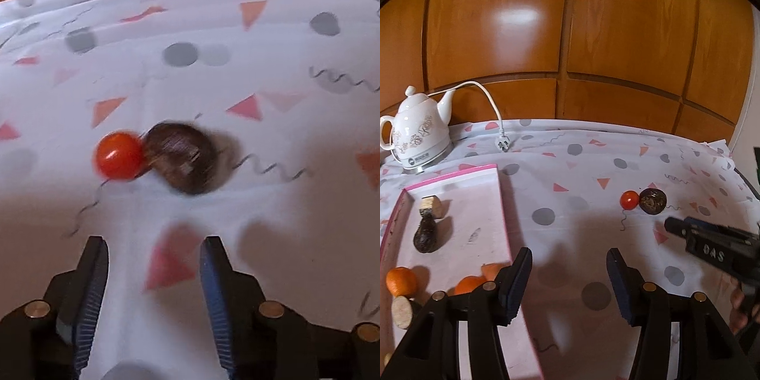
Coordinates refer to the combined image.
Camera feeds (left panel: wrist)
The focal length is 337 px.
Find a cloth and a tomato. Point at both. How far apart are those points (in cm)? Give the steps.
Cloth: pixel (325, 212), depth ≈ 16.0 cm
Tomato: pixel (119, 155), depth ≈ 18.7 cm
Difference in the image plane ≈ 11.4 cm
Depth difference = 18.7 - 16.0 = 2.7 cm
Total distance = √(difference in the image plane² + depth difference²) = √(11.4² + 2.7²) = 11.7 cm
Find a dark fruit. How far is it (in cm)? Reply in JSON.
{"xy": [179, 165], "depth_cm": 16.6}
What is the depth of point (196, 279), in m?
0.15
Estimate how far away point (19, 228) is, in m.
0.19
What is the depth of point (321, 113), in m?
0.21
